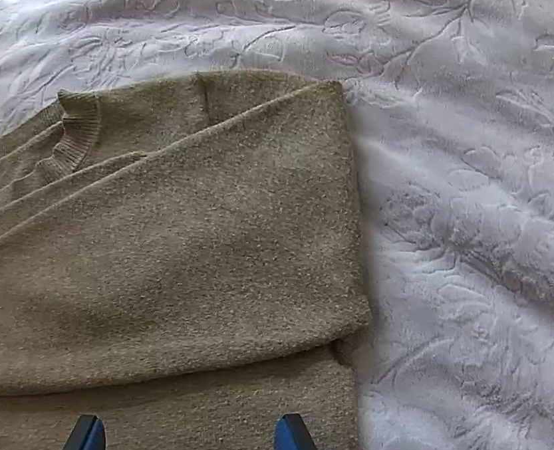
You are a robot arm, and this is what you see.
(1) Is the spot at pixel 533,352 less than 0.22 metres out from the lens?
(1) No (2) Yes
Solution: 2
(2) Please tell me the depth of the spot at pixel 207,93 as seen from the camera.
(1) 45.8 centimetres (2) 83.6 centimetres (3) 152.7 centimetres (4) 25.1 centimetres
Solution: 4
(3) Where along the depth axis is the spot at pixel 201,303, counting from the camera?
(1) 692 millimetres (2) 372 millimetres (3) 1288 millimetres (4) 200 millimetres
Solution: 4
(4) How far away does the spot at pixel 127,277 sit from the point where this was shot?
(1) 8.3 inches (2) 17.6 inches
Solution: 1
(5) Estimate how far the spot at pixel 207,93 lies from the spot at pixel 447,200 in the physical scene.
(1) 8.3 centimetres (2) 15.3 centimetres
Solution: 2
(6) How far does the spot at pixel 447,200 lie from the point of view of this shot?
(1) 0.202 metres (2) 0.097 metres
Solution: 1
